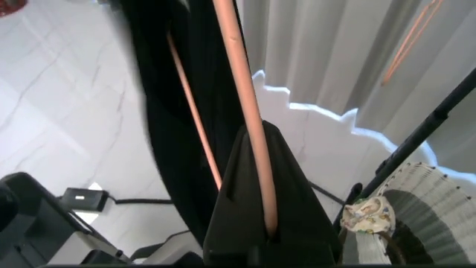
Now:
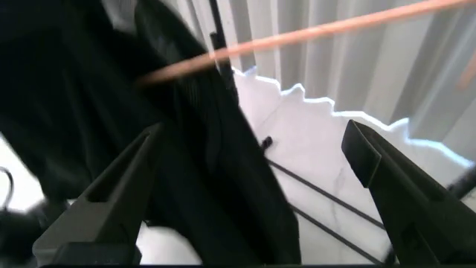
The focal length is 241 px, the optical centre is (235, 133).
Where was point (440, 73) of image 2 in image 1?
[382, 71]
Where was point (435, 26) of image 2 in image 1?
[379, 29]
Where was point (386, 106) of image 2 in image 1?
[339, 99]
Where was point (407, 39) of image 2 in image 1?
[357, 39]
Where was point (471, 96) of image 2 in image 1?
[404, 92]
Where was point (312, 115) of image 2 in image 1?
[273, 103]
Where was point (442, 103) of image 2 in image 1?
[383, 97]
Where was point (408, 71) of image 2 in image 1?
[357, 67]
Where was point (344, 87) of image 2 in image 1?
[303, 78]
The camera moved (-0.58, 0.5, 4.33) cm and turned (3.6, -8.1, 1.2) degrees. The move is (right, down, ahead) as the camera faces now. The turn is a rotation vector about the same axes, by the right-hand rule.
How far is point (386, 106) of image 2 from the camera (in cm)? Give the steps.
In image 1: (339, 99)
Lens distortion: small
Corrected for the turn = (339, 99) rotated by (-3.6, 8.1, -1.2) degrees = (381, 110)
Disparity in x = 381 - 386 = -5 px, too small to triangulate
Depth ≈ 99.8 cm
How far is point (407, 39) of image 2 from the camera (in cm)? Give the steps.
In image 1: (357, 39)
Lens distortion: small
Corrected for the turn = (357, 39) rotated by (-3.6, 8.1, -1.2) degrees = (398, 46)
Disparity in x = 398 - 407 = -9 px, too small to triangulate
Depth ≈ 79.0 cm
